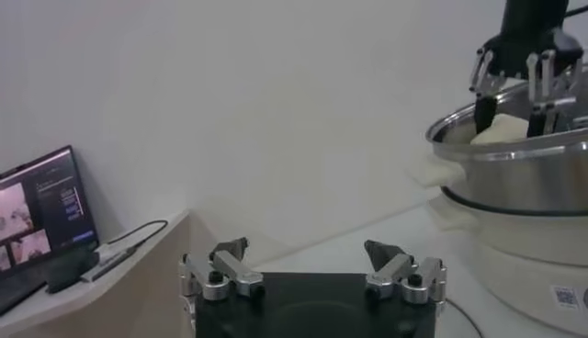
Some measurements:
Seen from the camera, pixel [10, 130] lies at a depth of seventy-two centimetres.
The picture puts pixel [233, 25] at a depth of sixty-four centimetres.
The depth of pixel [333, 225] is seventy-one centimetres.
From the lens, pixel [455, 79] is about sixty-three centimetres away.
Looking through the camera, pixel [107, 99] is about sixty-nine centimetres away.
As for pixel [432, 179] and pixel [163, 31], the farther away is pixel [163, 31].
